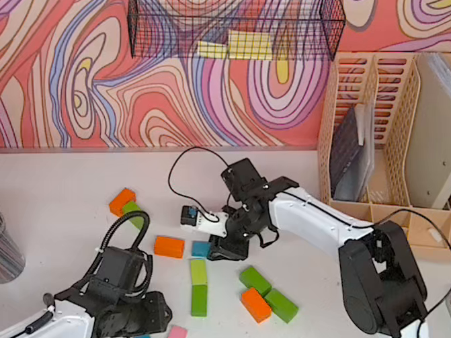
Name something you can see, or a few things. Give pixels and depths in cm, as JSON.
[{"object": "green block", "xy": [198, 295], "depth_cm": 97.3}, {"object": "green block", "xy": [284, 308], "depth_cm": 95.4}, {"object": "pink block", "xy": [175, 337], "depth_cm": 92.1}, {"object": "green block", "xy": [251, 277], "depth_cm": 98.8}, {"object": "dark tablet in organizer", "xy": [351, 169], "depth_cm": 105.5}, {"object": "white folder in organizer", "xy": [447, 144], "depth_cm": 88.3}]
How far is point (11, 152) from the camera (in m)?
1.250
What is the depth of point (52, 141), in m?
1.249
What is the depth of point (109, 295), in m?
0.713
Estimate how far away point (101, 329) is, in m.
0.658
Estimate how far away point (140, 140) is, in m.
1.249
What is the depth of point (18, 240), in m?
1.099
